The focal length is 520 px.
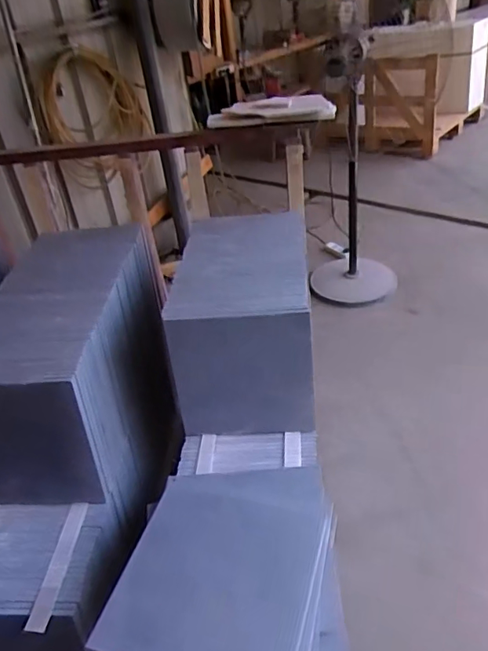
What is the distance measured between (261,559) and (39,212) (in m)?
1.91

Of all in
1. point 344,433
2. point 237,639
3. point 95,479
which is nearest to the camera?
point 237,639

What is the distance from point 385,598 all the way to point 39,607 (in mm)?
798

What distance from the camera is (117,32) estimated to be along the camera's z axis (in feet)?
8.06

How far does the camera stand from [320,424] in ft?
5.96

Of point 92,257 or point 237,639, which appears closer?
point 237,639

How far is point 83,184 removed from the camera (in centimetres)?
253.7

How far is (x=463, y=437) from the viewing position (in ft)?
5.83

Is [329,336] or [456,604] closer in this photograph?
[456,604]

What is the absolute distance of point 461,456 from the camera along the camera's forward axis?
1.71m

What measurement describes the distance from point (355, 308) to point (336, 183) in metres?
0.59

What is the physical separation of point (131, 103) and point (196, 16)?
524mm

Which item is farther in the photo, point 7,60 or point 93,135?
point 93,135

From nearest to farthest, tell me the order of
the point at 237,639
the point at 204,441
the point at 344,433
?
the point at 237,639, the point at 204,441, the point at 344,433

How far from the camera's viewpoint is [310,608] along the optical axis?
31.51 inches

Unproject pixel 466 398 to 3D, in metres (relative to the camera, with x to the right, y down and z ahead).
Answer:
(0.818, 0.267, 1.919)

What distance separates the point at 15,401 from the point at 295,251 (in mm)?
704

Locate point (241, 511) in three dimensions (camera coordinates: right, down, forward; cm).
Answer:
(-0.5, 32.2, 90.3)

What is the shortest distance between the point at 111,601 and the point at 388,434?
120.9 centimetres

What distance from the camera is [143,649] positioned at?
76.9 centimetres

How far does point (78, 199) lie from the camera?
2530 millimetres

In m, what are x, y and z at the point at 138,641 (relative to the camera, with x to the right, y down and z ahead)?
(-0.157, 0.470, 0.776)

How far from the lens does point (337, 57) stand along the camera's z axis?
1899 mm
